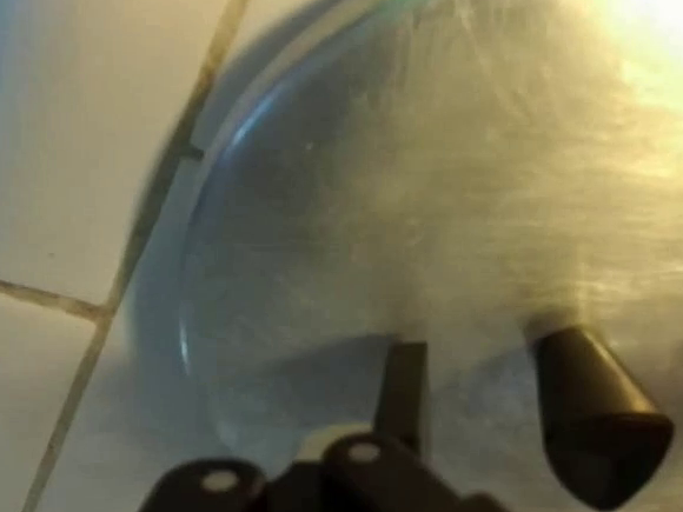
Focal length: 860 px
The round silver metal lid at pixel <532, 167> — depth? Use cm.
The depth is 14.8 centimeters.
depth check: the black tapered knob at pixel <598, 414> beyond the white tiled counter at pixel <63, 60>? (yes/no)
No.
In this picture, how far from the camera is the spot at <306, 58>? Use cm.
Estimated at 14.2 centimeters.
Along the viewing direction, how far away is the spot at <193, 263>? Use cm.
16.0 centimeters from the camera.
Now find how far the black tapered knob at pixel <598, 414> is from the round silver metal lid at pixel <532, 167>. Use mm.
They're about 44 millimeters apart.
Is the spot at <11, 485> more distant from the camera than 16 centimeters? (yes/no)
Yes.
